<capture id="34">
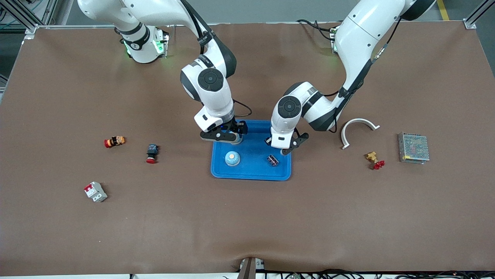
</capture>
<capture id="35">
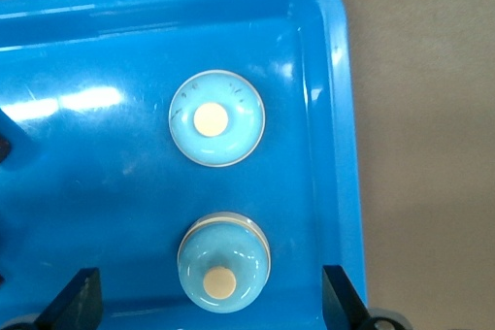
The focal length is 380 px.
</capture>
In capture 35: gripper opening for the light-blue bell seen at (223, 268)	6 centimeters
